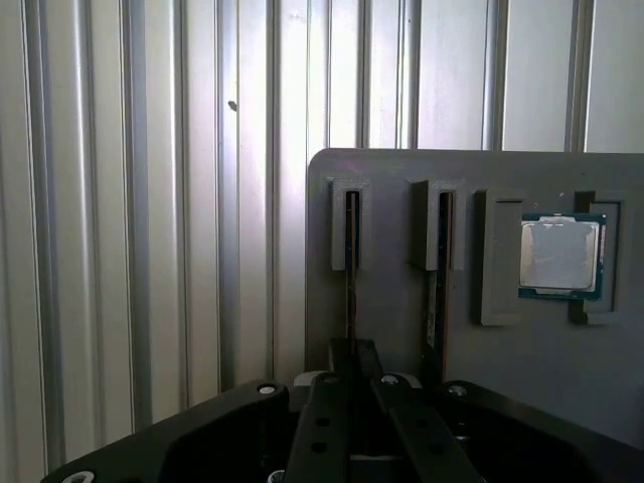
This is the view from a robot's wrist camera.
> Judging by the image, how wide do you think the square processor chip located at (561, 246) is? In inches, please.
~1.3 inches.
